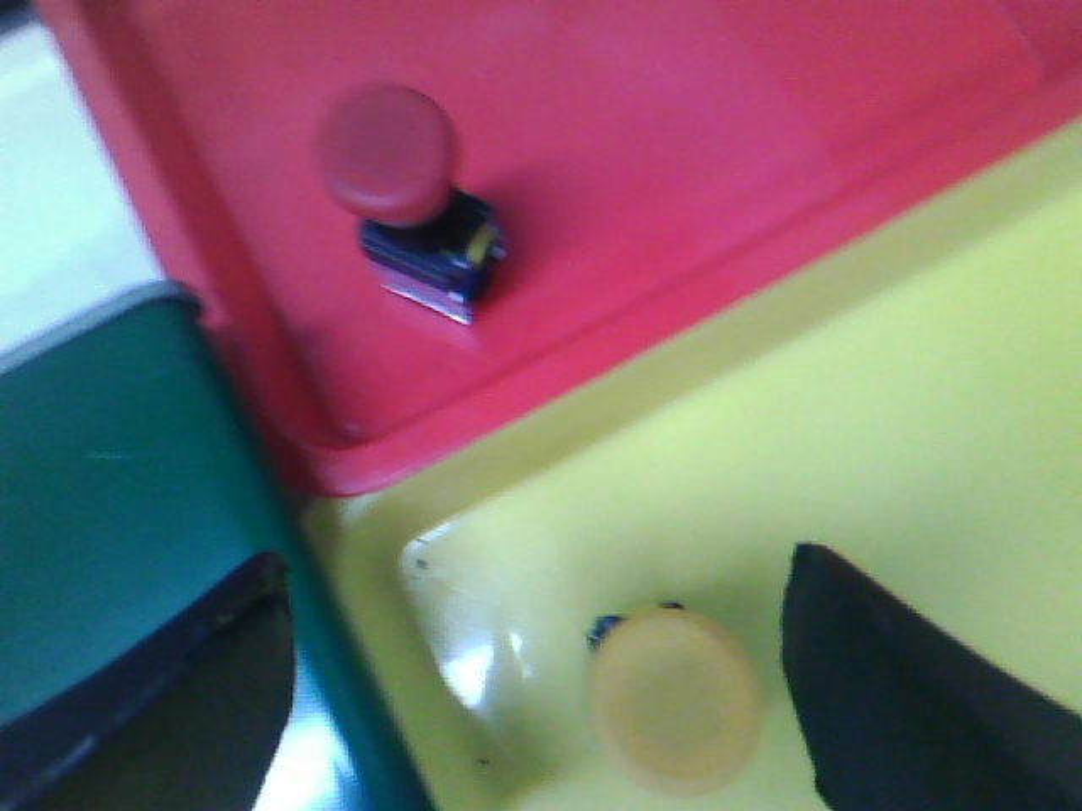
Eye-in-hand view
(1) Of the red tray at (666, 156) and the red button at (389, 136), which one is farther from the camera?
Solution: red tray
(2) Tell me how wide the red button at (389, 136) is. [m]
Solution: 0.036
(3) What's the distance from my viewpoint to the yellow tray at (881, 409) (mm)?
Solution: 272
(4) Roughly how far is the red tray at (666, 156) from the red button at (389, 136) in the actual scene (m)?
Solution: 0.120
